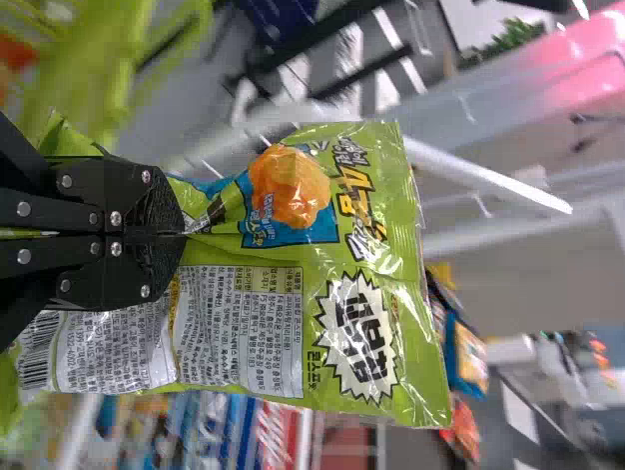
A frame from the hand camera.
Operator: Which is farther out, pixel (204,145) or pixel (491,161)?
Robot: Pixel (491,161)
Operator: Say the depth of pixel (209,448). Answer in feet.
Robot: Around 1.3 feet
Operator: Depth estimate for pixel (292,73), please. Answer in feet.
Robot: Around 8.7 feet
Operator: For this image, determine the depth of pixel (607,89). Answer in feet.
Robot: Around 4.9 feet
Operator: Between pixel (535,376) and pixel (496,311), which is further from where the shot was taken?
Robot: Pixel (535,376)
